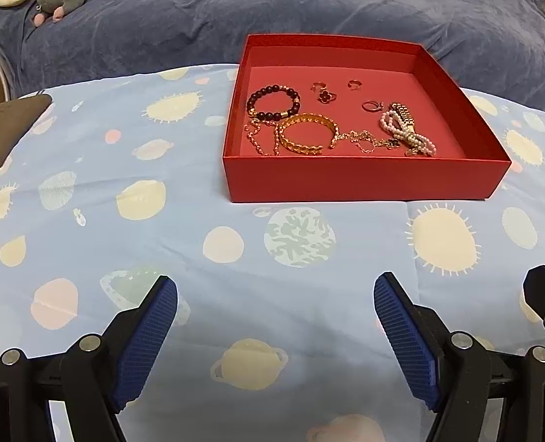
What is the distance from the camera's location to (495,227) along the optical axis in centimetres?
22.4

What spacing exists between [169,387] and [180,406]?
13 mm

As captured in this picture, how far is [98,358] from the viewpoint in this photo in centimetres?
6.7

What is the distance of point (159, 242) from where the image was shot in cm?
21.9

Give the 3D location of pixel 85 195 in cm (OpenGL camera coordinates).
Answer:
(-17.1, 2.1, -24.4)

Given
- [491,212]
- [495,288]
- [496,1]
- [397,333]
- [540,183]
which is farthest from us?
[496,1]

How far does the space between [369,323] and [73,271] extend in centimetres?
21.9

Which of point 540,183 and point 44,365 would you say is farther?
point 540,183

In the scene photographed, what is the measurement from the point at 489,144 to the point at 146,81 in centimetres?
40.8

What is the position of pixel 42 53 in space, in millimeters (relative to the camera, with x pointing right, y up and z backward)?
(-770, 535, -685)

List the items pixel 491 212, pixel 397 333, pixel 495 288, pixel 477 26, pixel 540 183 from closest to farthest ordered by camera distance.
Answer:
pixel 397 333
pixel 495 288
pixel 491 212
pixel 540 183
pixel 477 26

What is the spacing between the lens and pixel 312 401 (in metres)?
0.16

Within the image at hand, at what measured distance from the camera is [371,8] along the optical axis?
0.63 metres

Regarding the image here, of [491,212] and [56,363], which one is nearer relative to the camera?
[56,363]

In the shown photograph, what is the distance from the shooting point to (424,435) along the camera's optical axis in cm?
13.6

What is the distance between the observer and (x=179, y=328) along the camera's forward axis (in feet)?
0.60

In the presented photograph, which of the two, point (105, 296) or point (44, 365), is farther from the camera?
point (105, 296)

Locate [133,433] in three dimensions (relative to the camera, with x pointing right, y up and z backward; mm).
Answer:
(-83, -130, -139)

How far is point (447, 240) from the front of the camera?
21.8 centimetres

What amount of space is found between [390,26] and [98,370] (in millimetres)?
863

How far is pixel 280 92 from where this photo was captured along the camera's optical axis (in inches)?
13.22

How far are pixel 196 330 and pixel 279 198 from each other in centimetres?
11.6

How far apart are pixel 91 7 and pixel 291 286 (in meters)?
1.05
